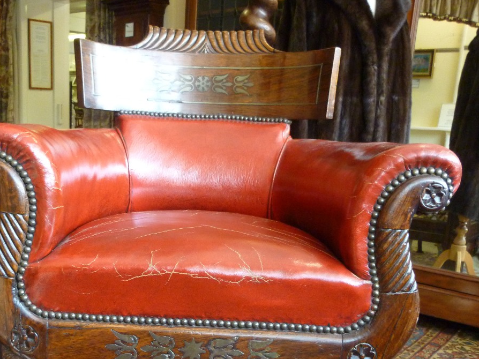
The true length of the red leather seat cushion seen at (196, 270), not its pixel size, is 511 mm.
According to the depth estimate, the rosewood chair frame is 1172 mm from the camera.
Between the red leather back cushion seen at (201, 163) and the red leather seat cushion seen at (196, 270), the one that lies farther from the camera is the red leather back cushion.
